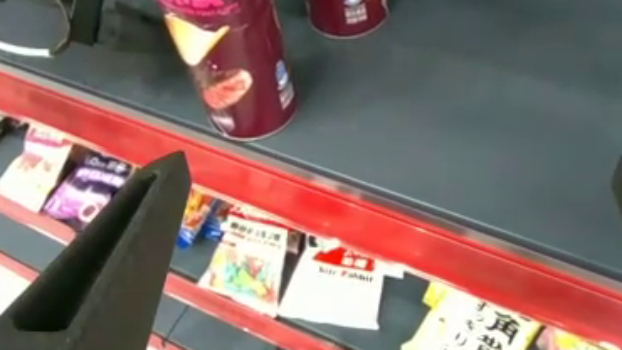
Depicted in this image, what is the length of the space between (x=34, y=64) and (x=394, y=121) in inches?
12.45

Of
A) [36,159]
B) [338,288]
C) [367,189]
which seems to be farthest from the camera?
[36,159]

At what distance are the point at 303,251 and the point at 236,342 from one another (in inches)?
19.76

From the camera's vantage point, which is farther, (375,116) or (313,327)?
(313,327)

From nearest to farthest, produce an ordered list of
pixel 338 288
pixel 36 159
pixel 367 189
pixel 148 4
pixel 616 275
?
pixel 616 275
pixel 367 189
pixel 148 4
pixel 338 288
pixel 36 159

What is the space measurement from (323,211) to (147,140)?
0.509 feet

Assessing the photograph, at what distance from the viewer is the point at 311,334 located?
751mm

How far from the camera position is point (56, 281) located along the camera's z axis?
0.087m

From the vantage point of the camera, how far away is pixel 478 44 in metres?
0.422

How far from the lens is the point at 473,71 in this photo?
40.5cm

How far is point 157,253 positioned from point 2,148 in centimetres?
107.8

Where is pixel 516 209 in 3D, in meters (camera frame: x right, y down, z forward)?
(0.125, 0.021, 0.328)

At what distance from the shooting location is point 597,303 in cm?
29.6

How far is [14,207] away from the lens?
3.210ft

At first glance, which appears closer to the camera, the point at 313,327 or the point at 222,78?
the point at 222,78

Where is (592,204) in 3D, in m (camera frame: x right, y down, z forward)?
(0.169, 0.018, 0.321)

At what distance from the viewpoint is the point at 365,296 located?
733 mm

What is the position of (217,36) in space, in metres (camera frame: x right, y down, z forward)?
(-0.052, -0.078, 0.323)

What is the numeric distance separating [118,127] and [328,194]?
0.611 ft

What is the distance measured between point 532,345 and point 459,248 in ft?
1.407

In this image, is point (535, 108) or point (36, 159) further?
point (36, 159)

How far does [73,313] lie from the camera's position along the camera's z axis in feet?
0.283

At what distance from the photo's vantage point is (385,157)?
1.211 feet
